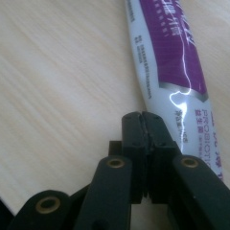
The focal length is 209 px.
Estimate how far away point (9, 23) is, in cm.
14.4
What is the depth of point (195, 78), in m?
0.12
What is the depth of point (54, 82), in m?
0.13
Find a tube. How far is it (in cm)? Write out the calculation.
Location: (169, 57)
Opposite edges: (143, 98), (205, 81)
Span in pixels = sqrt((205 - 143)^2 + (98 - 81)^2) = 64 px
Physical span ≈ 3.8 cm
Depth = focal length * physical span / span in pixels = 209 * 3.8 / 64 = 12.4 cm
